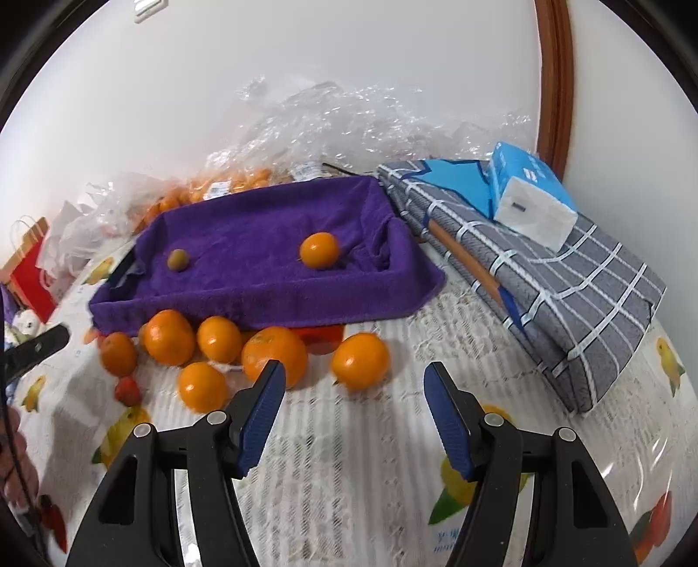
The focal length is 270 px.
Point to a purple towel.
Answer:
[261,279]

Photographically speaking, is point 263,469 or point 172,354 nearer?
point 263,469

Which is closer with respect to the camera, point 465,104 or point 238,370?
point 238,370

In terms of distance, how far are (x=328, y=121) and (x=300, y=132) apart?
0.05 metres

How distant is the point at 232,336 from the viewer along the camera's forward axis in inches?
6.72

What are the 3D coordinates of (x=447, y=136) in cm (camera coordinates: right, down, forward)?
(16.8, -28.9, 40.0)

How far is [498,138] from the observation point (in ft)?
1.32

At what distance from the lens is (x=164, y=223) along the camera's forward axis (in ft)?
1.05

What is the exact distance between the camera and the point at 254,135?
1.319ft

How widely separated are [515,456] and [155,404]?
22.1 cm

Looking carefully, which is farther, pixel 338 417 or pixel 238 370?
pixel 238 370

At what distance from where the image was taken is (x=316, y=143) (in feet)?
1.27

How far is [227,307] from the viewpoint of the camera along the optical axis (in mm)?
183

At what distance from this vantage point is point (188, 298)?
178 millimetres

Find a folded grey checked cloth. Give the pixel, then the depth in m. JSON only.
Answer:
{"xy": [567, 279], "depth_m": 0.191}

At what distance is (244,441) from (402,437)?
100 millimetres

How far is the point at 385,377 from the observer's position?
16.5 centimetres

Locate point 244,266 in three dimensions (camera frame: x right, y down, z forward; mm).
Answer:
(-110, -30, 254)

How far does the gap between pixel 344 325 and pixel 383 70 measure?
453 millimetres
